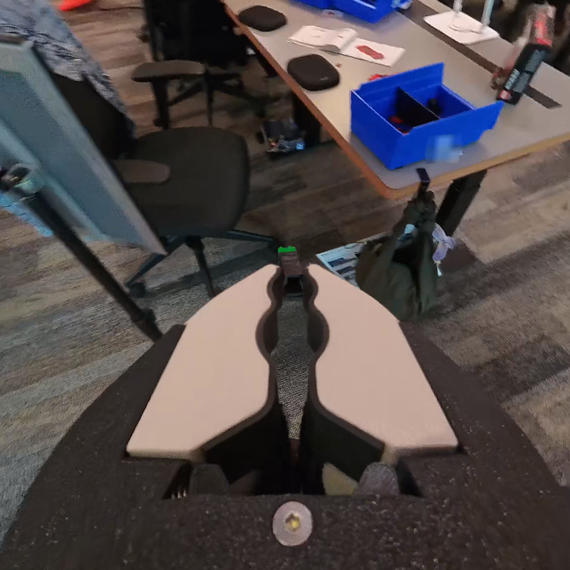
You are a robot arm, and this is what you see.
**Identify the one closer to the camera: the stand near (3,134) or the open instruction booklet near (343,44). Use a full sentence.**
Of the stand near (3,134) and the open instruction booklet near (343,44), the shallower in depth is the stand.

**how much further is the dark bag near (399,281) than the point at (89,506) from the cam
Roughly is fine. Use a full sentence.**
The difference in camera distance, the dark bag near (399,281) minus the point at (89,506), is 868 mm.

**Is the point at (545,249) located more distant from the camera compared to the black office chair near (179,182)? Reply YES or NO.**
YES

**If I drew a straight line from the stand near (3,134) to the point at (89,506), how long would it be? Roughly is fine. Use a full sentence.**
Measured point to point, the stand near (3,134) and the point at (89,506) are 475 mm apart.

**Pick the farther one: the point at (54,172) or the point at (113,359). Use a full sentence.**
Of the point at (54,172) and the point at (113,359), the one with the larger depth is the point at (113,359).

